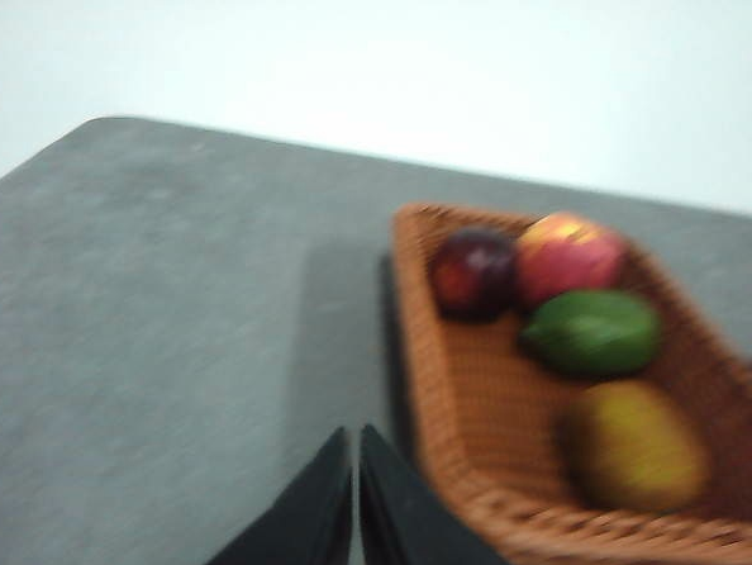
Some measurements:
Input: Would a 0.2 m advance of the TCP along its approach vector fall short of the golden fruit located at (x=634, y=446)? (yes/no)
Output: No.
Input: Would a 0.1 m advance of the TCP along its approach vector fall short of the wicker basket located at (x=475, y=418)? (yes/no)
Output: Yes.
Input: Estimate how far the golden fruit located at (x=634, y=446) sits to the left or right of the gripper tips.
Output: 127 mm to the right.
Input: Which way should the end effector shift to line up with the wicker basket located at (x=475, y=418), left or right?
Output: Right.
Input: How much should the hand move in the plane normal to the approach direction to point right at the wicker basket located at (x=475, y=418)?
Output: 66 mm to the right, 104 mm down.
